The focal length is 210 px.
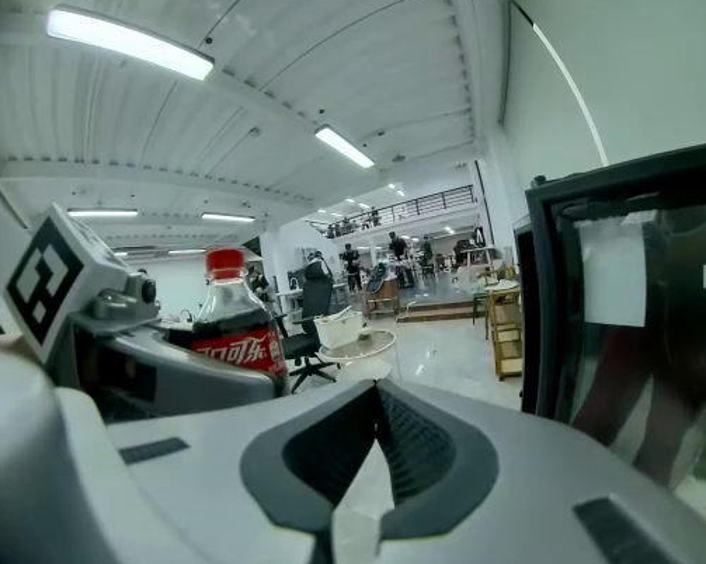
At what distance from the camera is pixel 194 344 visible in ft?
0.376

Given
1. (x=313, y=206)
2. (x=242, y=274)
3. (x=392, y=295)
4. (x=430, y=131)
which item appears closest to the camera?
(x=242, y=274)

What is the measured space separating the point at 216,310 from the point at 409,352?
234.3cm

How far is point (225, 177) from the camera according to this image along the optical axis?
9.513 ft

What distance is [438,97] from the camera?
1.835m

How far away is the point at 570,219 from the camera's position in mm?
140

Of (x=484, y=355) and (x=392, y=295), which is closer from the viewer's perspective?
(x=484, y=355)

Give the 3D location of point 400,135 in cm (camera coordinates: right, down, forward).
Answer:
(63.4, -211.2, 261.4)

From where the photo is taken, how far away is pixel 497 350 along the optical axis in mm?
1303

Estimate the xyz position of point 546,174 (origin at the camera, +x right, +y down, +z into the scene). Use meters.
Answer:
(1.476, -0.849, 1.128)

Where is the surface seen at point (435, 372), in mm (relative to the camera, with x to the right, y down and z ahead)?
(711, 804, 1680)

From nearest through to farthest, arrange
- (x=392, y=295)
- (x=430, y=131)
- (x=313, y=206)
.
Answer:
(x=430, y=131), (x=392, y=295), (x=313, y=206)

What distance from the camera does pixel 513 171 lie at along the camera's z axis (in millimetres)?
1912

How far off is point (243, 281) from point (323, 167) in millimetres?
3638

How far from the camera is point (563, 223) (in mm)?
145

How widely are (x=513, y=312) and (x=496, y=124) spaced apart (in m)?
2.359

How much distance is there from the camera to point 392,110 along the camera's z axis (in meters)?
2.070

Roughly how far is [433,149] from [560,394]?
12.667ft

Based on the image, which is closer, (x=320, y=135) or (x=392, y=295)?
(x=320, y=135)

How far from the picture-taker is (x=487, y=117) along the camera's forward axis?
6.001 ft

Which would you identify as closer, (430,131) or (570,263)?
(570,263)

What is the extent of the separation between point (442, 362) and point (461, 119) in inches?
121.94

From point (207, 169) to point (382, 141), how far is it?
8.373ft
